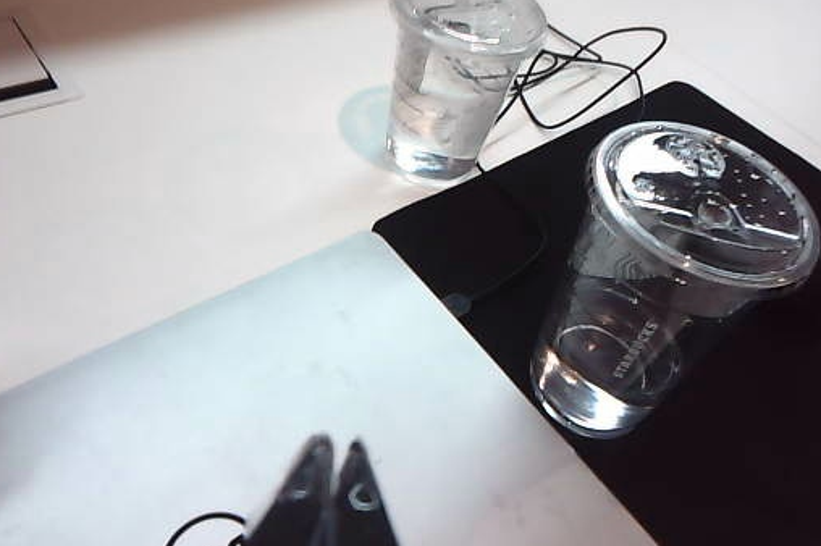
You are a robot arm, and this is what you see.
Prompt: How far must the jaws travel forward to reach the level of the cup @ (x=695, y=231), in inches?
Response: 7.3 inches more.

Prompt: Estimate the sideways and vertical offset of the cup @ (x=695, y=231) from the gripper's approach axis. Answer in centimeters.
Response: In gripper coordinates, pointing the fingers straight at the cup @ (x=695, y=231) calls for a shift of 12.3 centimeters to the right and 8.6 centimeters down.

